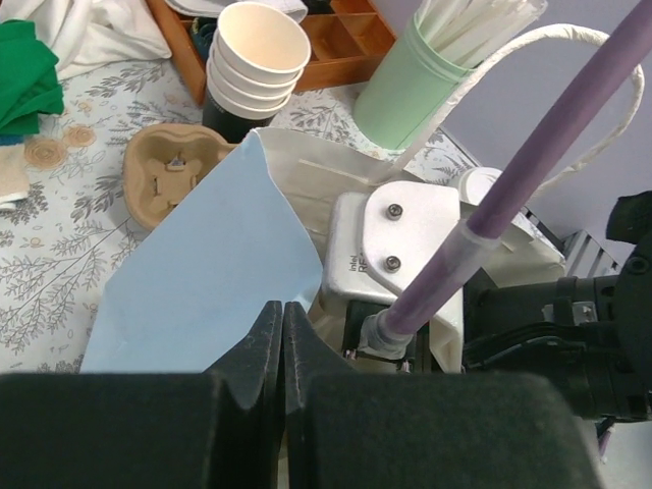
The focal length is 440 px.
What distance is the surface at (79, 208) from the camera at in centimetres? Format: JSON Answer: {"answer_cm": 41.7}
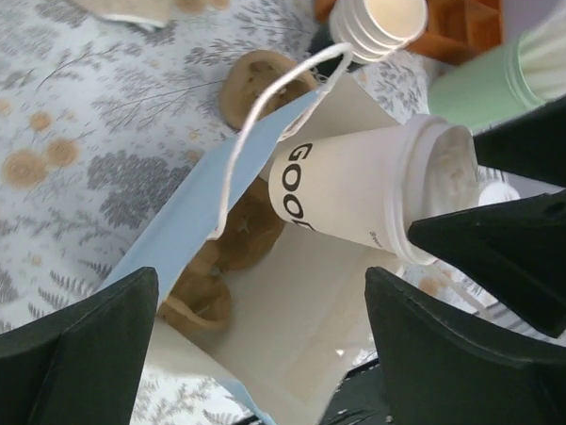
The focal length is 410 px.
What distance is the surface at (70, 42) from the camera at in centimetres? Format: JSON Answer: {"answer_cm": 44.2}
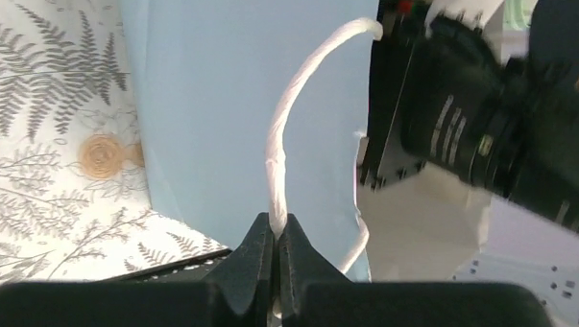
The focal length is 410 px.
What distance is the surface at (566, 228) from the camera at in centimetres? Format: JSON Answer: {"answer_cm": 16.9}
